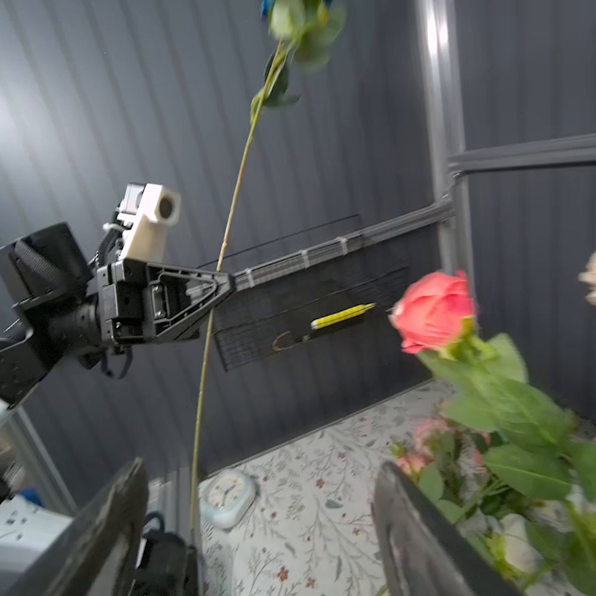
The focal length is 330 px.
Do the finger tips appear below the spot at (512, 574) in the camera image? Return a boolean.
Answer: False
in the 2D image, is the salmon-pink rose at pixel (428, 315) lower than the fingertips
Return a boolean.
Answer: False
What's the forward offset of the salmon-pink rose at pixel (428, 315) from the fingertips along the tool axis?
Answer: About 17.2 centimeters
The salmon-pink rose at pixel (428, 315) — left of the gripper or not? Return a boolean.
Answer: False
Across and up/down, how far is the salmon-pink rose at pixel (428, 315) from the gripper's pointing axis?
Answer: Right 14.0 centimeters, then down 5.3 centimeters
